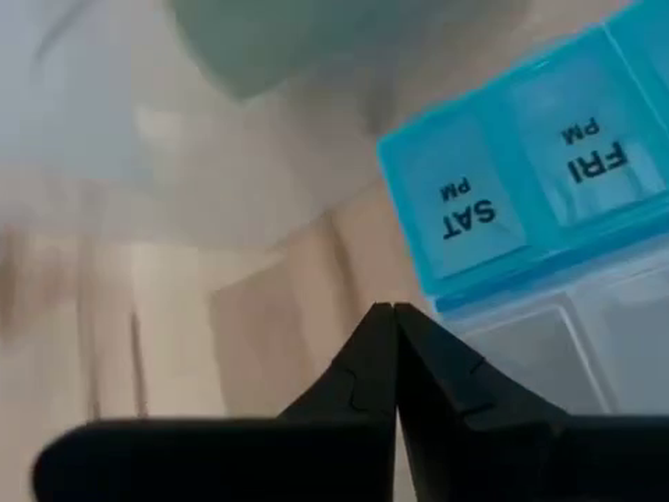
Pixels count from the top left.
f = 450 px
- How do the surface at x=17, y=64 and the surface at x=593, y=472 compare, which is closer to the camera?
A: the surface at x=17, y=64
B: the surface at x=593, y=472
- B
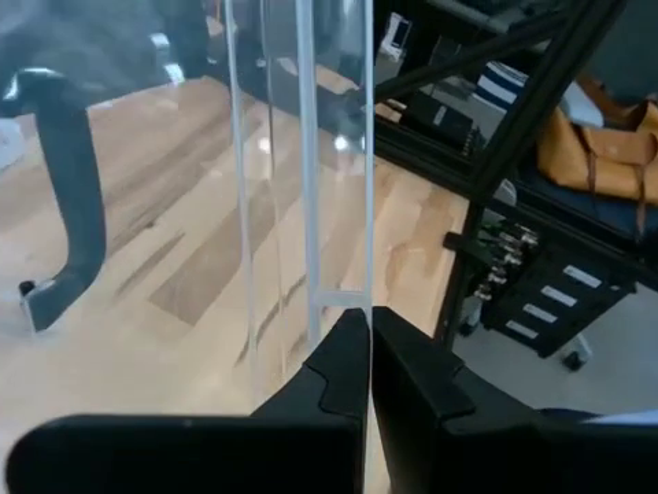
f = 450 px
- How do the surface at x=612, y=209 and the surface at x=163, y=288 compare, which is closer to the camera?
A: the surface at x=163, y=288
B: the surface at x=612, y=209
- A
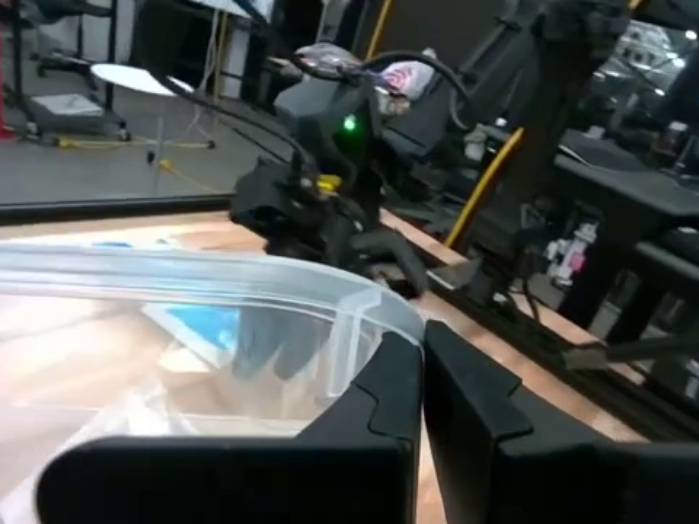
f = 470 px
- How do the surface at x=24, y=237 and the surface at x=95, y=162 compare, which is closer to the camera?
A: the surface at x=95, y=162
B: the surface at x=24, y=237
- B
